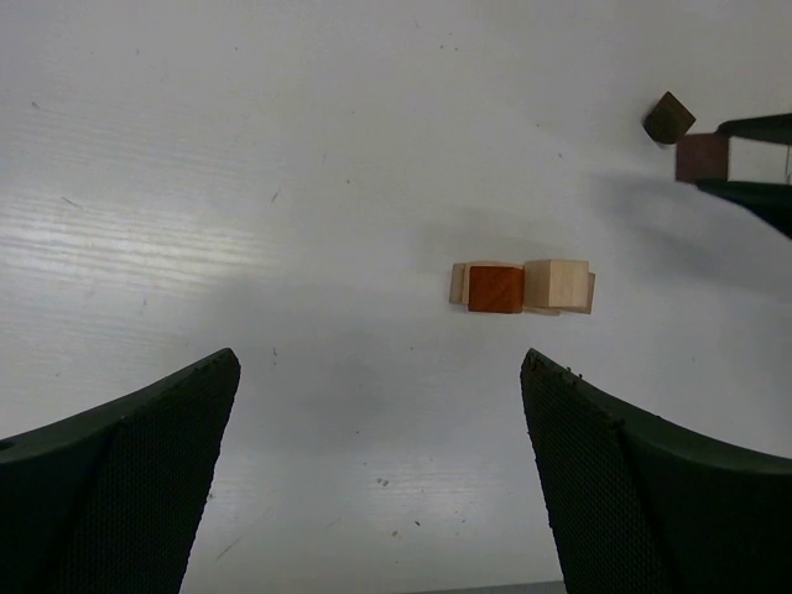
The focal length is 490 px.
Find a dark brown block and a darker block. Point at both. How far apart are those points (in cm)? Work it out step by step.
Dark brown block: pixel (496, 285), depth ~ 30.7 cm
Darker block: pixel (670, 120), depth ~ 40.5 cm
Gap in the image plane ~ 21.9 cm
Depth gap = 40.5 - 30.7 = 9.8 cm
Straight-line distance = sqrt(gap in the image plane**2 + depth gap**2) = sqrt(21.9**2 + 9.8**2) = 24.0 cm
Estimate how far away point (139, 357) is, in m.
0.294
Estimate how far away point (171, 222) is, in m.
0.297
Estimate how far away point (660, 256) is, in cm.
42.5
